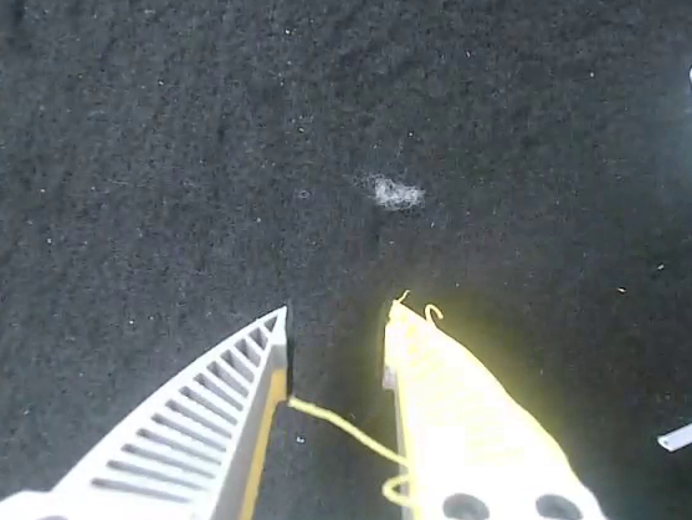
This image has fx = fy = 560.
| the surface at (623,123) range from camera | 0.155 metres |
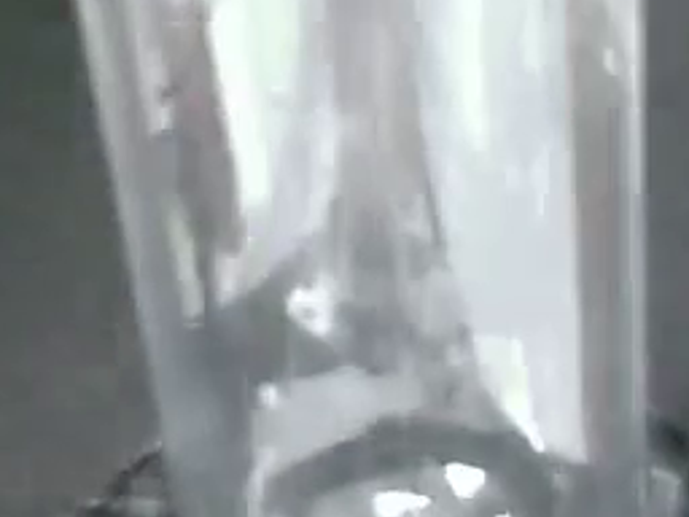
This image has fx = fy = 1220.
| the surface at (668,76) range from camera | 0.132 metres |
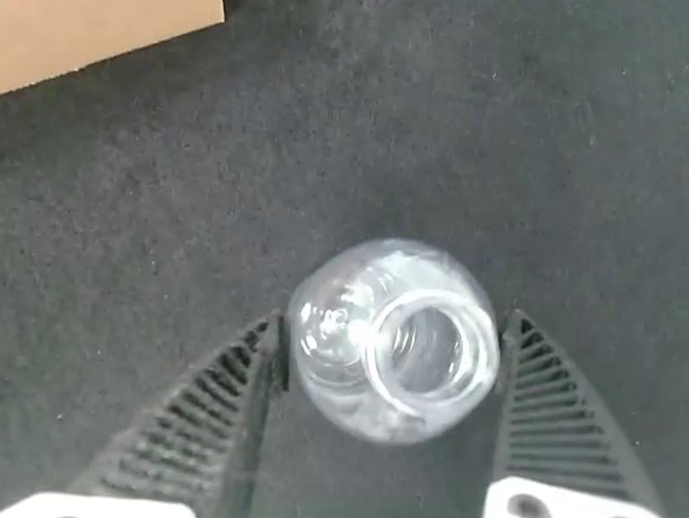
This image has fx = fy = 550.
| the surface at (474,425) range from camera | 0.186 metres |
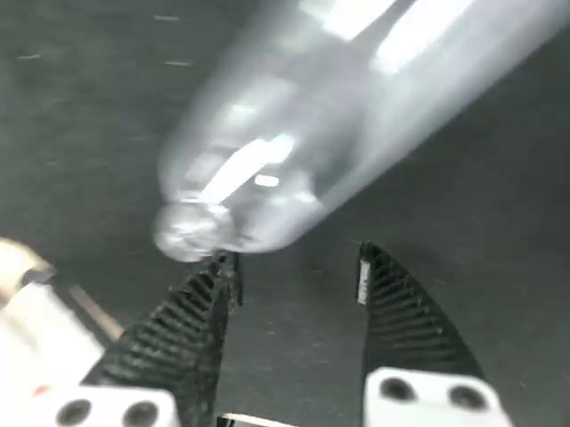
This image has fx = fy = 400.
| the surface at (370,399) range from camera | 0.074 metres |
